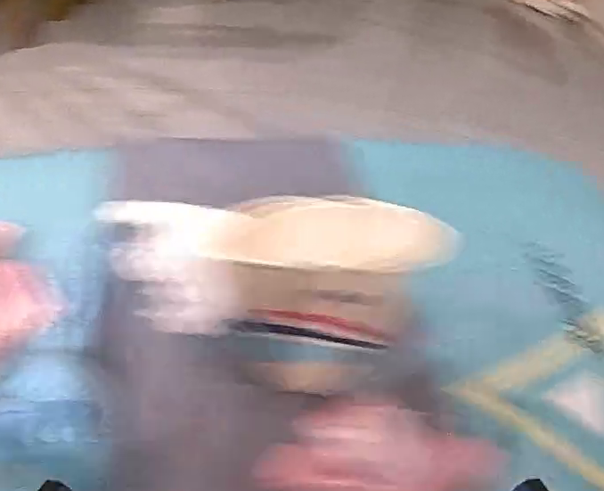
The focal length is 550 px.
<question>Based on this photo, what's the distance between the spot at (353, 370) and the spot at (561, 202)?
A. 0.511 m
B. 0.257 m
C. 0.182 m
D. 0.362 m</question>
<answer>B.</answer>
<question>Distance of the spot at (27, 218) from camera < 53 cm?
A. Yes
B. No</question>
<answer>A.</answer>
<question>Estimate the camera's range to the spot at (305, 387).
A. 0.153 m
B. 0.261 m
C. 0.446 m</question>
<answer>B.</answer>
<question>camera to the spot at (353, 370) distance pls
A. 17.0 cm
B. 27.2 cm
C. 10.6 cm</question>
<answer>B.</answer>
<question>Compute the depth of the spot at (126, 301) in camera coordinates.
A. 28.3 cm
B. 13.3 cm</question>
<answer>A.</answer>
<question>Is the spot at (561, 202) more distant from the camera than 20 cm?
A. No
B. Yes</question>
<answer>B.</answer>
